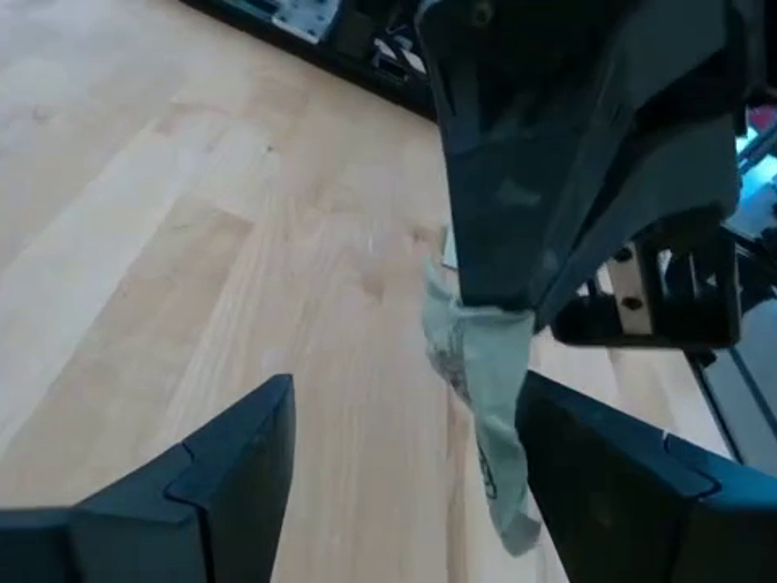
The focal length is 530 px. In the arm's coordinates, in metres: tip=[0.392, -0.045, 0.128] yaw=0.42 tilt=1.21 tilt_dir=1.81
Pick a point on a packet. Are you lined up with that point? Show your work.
Packet: pixel (478, 381)
Where the gripper would land if lowered vertically: (398, 389)
Offset right in the picture ≈ 0.004 m
Offset up in the picture ≈ -0.011 m
Picture right, in the arm's axes = (cos(yaw), sin(yaw)) = (cos(0.42), sin(0.42)) = (0.913, 0.408)
Picture up, in the arm's axes = (-sin(yaw), cos(yaw)) = (-0.408, 0.913)
Move = offset right × picture right + offset up × picture up = 0.004 × (0.913, 0.408) + (-0.011) × (-0.408, 0.913) = (0.008, -0.008) m
Goal = tip + move = (0.392, -0.045) + (0.008, -0.008) = (0.400, -0.053) m
Distance to move = √(0.008² + (-0.008)²) = 0.011 m
Lined up (within 0.02 m)? 0.011 < 0.02, so yes
